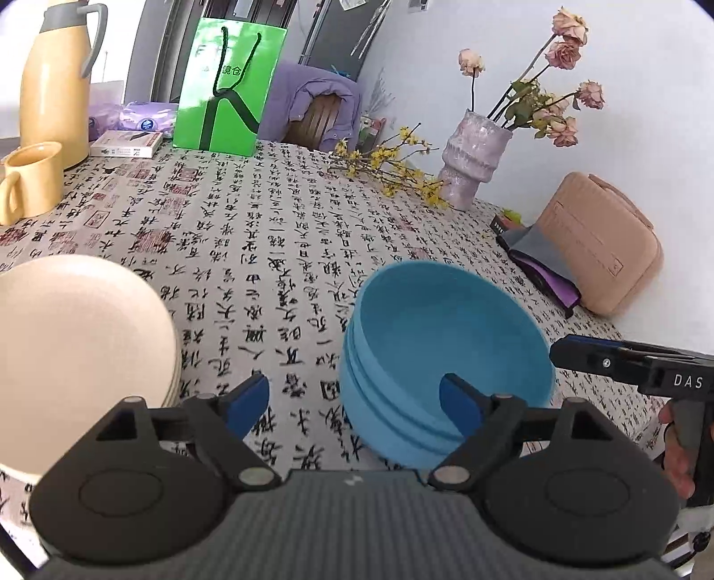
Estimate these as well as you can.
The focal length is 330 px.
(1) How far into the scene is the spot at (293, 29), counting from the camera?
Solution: 341.0 cm, roughly.
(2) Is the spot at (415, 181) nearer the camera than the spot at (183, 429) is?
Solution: Nope.
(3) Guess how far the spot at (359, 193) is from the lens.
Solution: The depth is 62.9 cm.
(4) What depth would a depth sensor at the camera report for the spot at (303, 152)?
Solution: Roughly 72.7 cm.
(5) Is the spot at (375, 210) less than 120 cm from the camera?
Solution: Yep.
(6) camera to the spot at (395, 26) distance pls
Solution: It's roughly 203.9 cm from the lens.
